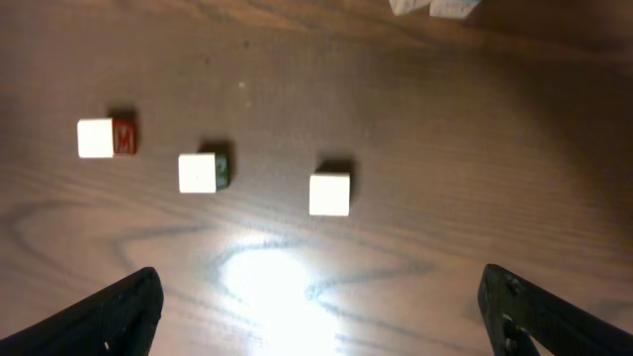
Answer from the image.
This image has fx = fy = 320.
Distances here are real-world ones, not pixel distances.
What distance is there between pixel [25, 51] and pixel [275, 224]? 282 millimeters
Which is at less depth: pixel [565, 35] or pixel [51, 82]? pixel [565, 35]
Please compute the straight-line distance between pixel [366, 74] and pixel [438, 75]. 59 millimeters
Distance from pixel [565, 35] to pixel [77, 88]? 418 millimeters
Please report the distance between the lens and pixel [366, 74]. 267 millimeters
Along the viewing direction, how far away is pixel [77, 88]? 292 millimeters
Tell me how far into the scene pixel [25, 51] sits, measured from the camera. 295 millimeters
